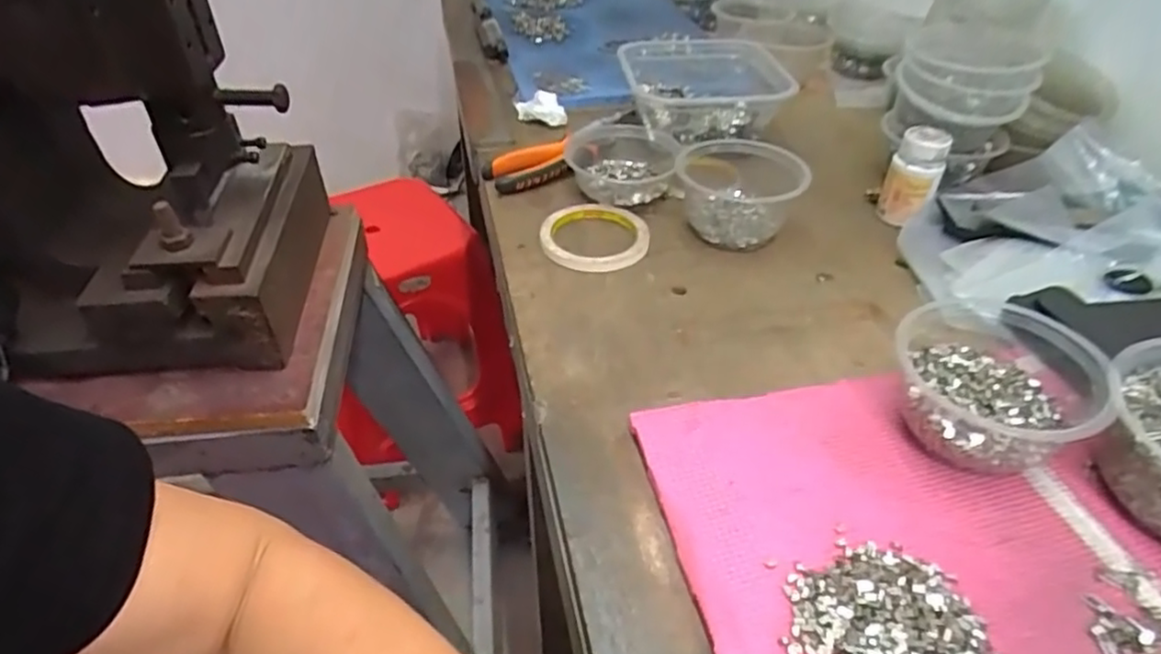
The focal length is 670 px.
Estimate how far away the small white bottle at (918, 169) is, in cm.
62.3
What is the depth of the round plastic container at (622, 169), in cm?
68.0
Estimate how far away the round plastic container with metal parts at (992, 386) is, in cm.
41.7
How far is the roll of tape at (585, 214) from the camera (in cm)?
61.8
